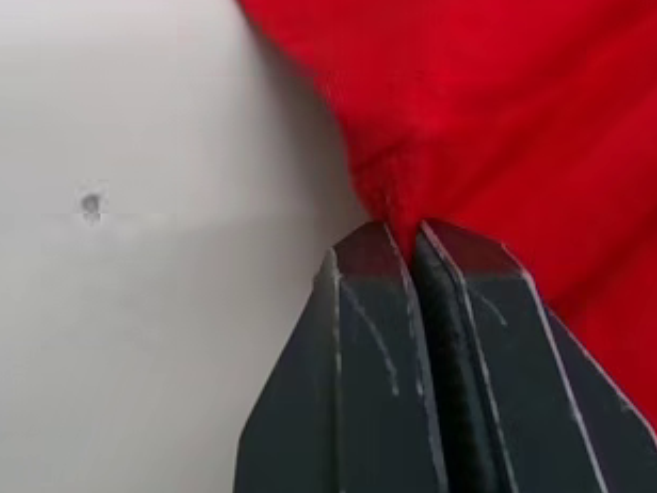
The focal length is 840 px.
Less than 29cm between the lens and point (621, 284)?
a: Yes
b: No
a
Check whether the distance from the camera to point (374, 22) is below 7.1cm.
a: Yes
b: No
b
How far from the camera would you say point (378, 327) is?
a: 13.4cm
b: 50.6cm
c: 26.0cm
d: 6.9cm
d
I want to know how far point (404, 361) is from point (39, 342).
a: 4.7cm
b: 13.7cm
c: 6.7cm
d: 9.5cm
c
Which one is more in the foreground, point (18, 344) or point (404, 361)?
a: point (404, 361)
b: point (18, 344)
a
